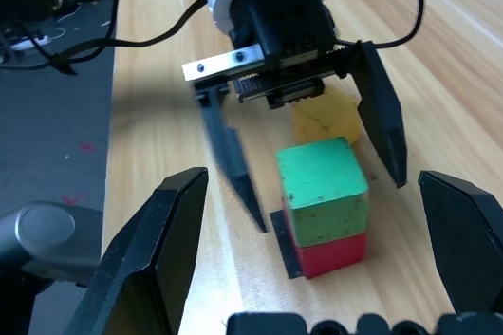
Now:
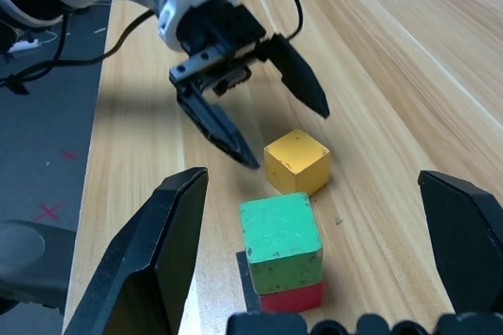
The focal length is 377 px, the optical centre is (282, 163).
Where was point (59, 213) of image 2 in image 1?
[84, 204]
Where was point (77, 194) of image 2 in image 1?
[100, 185]
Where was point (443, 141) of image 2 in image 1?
[481, 91]
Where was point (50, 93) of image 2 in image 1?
[68, 89]
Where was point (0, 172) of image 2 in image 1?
[26, 168]
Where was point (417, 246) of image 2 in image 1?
hidden
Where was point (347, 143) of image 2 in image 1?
hidden
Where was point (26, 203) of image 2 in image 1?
[52, 196]
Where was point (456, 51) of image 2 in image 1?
[487, 2]
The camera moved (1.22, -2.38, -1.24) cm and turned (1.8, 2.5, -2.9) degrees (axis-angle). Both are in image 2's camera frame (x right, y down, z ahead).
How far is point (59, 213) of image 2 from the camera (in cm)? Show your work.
Match in image 1: (84, 204)
Lens distortion: small
Corrected for the turn = (84, 204) rotated by (-1.8, -2.5, 2.9) degrees = (60, 206)
Parallax in y = 206 − 213 = -7 px, too small to triangulate
Depth ≈ 126.7 cm
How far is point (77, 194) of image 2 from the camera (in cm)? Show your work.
Match in image 1: (100, 185)
Lens distortion: small
Corrected for the turn = (100, 185) rotated by (-1.8, -2.5, 2.9) degrees = (78, 188)
Parallax in y = 188 − 194 = -6 px, too small to triangulate
Depth ≈ 131.9 cm
